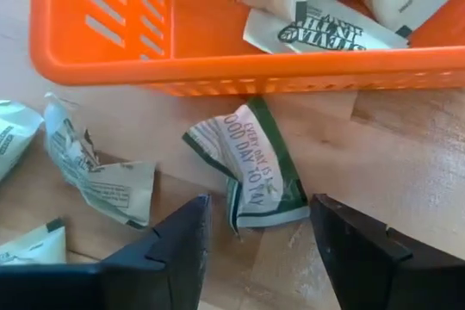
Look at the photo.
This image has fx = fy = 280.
depth from camera for the crumpled green-and-white scrap seen at column 253, row 168
Roughly is fine. Reply in plain English.
Answer:
11 cm, roughly.
